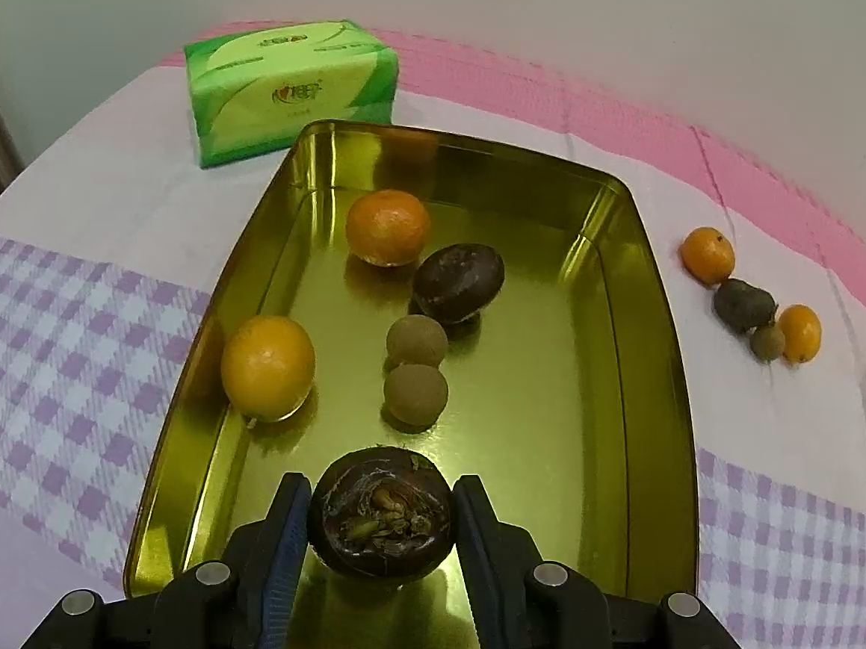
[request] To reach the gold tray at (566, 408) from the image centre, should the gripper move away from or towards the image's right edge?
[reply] towards
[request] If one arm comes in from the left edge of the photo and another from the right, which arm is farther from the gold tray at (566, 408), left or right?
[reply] left
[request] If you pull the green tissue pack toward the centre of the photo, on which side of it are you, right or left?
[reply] right
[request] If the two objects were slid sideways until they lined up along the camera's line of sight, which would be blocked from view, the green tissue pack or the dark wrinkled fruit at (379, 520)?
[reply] the green tissue pack
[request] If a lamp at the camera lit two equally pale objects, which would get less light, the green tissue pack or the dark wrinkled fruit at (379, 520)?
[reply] the green tissue pack
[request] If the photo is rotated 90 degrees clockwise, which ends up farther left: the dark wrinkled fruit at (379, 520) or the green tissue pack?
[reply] the dark wrinkled fruit
